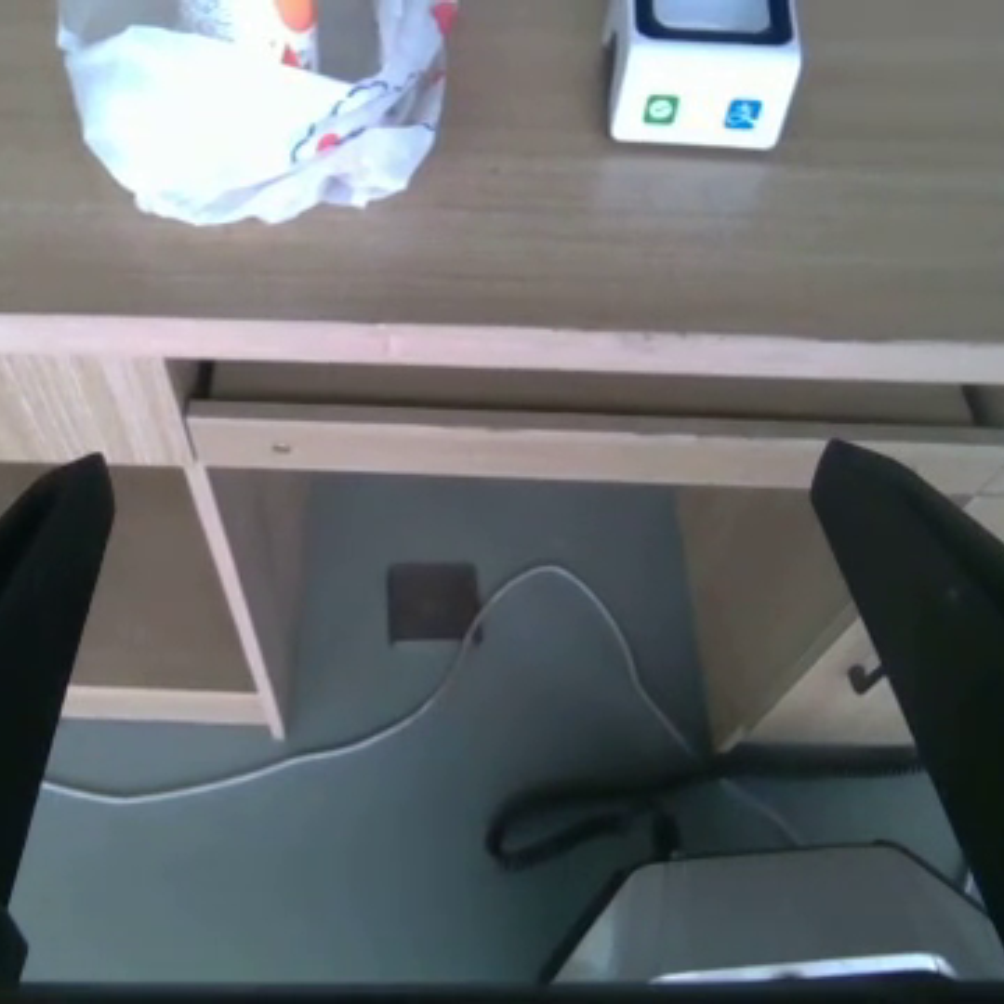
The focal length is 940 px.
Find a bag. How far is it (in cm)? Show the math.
Pixel: (232, 101)
Endpoints: (76, 112), (442, 112)
Span in pixels = 442 - 76 = 366 px
True span ≈ 19.5 cm
Distance from the camera = focal length * true span / span in pixels = 940 * 19.5 / 366 = 50.1 cm
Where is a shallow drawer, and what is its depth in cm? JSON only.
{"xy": [598, 442], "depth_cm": 56.5}
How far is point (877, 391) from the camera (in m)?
0.561
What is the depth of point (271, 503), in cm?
93.3
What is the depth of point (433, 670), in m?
1.144
